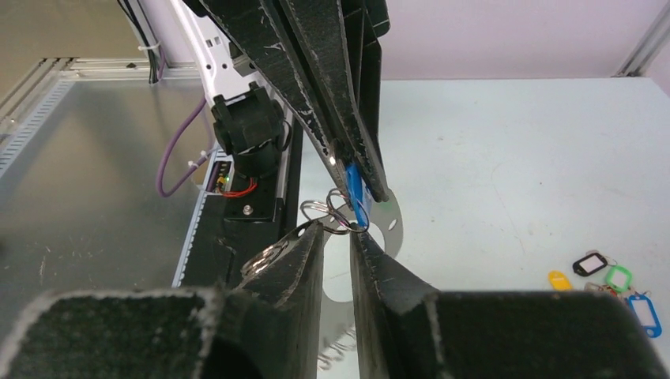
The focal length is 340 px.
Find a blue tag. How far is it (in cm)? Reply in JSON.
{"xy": [359, 193], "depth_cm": 12.6}
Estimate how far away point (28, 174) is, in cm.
55.3
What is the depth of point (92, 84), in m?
0.706
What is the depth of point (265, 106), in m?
0.435
